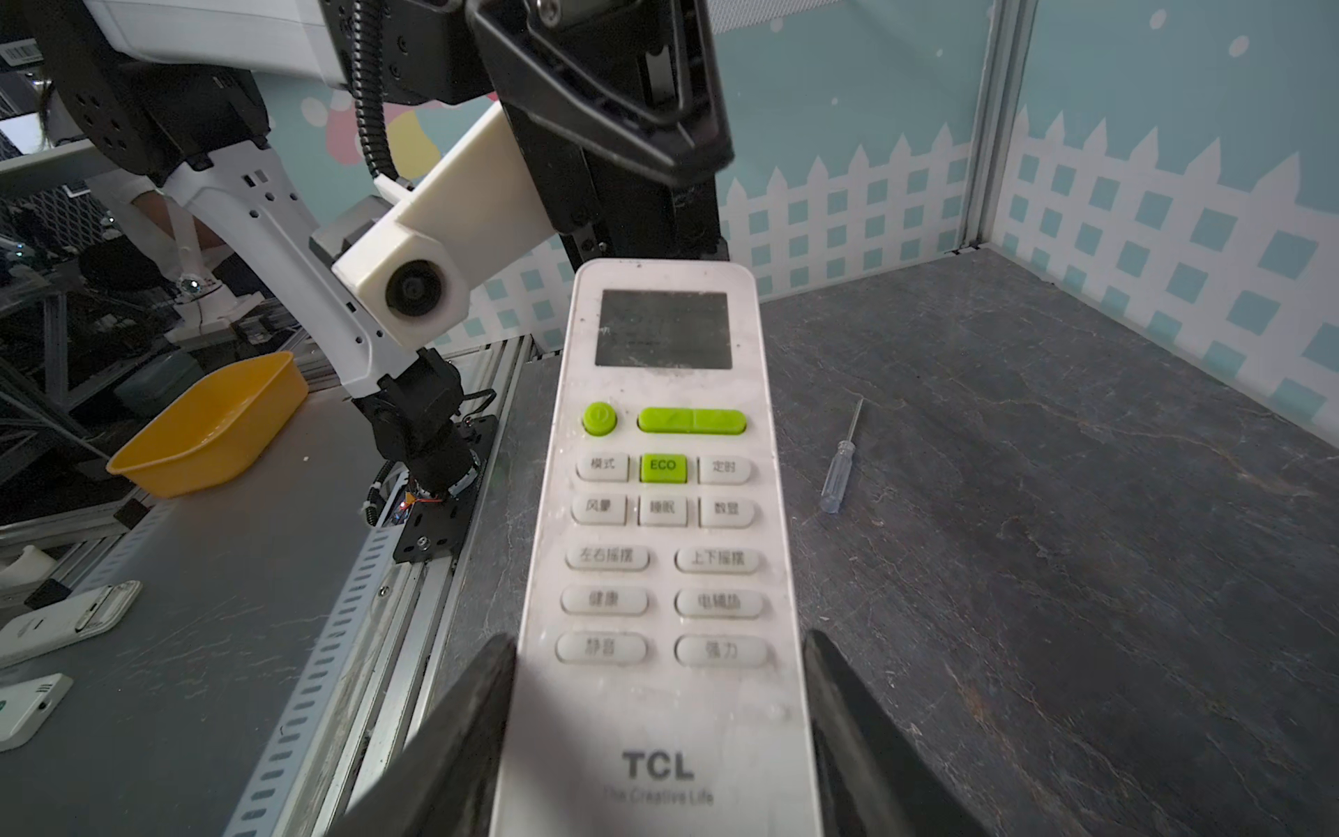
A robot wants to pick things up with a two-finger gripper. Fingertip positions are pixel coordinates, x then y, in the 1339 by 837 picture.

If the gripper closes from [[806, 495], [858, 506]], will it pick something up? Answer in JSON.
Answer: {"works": true}

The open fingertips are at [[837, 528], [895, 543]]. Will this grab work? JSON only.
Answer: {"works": false, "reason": "misses"}

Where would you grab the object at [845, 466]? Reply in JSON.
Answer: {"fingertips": [[810, 468], [871, 477]]}

